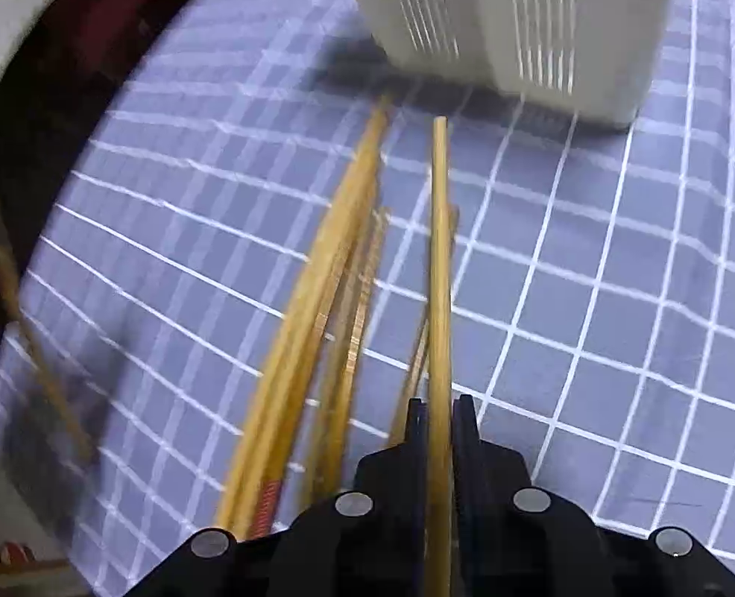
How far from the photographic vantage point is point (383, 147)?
195 millimetres

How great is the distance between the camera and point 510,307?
15.8 centimetres

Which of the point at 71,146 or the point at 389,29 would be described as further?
the point at 71,146

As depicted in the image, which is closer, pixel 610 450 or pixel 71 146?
pixel 610 450

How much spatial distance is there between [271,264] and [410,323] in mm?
69

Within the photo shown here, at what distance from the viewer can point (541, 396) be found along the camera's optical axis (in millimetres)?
145

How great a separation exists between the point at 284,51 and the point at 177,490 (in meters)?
0.241

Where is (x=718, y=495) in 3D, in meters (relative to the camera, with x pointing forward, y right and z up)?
(0.113, 0.118, -0.069)

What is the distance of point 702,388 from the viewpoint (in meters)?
0.125

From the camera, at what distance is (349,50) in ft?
0.734

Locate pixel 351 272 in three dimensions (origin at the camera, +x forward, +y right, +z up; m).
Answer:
(0.178, -0.006, 0.010)

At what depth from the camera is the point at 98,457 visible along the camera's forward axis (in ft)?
0.675

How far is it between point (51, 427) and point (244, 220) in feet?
0.593

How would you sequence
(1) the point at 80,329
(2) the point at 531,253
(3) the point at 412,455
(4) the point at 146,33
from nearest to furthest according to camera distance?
(3) the point at 412,455 → (2) the point at 531,253 → (1) the point at 80,329 → (4) the point at 146,33

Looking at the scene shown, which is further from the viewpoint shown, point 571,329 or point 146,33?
point 146,33

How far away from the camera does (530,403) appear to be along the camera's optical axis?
14.6cm

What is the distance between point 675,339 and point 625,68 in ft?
0.339

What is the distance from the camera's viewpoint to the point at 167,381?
0.659 ft

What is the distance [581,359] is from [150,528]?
0.205 metres

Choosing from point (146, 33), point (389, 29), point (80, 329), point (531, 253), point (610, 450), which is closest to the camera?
point (610, 450)

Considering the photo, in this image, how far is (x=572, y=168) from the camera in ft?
0.537

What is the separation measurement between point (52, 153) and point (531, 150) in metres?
1.754

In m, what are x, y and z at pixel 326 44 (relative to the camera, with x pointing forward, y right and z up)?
(0.231, -0.027, 0.143)
